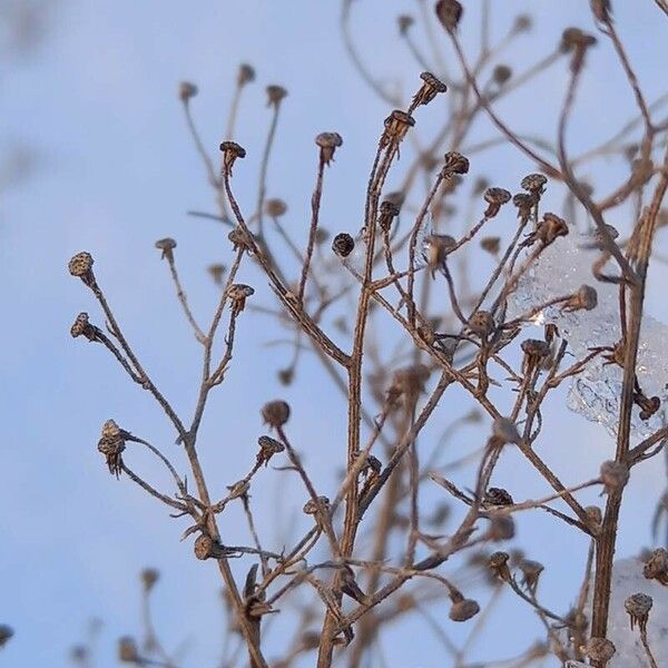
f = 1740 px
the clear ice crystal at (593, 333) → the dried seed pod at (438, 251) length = 5.8 centimetres
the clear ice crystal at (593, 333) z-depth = 33.5 centimetres
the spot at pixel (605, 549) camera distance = 30.9 centimetres
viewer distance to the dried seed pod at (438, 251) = 28.9 centimetres
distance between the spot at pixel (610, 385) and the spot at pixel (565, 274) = 2.5 centimetres
